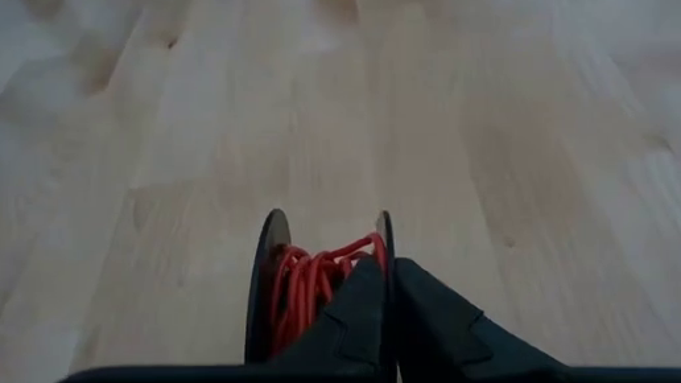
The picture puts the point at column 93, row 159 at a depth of 24.0 cm.
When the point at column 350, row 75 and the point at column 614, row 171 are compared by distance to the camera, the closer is the point at column 614, row 171.
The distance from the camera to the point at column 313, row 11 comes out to 29.6 cm.
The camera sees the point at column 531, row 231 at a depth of 16.7 cm.
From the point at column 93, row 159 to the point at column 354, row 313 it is 22.3 cm.
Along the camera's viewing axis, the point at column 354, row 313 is 7.1 cm out.
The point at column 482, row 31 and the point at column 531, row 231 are 13.9 cm apart.
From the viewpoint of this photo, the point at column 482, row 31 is 25.2 cm away.
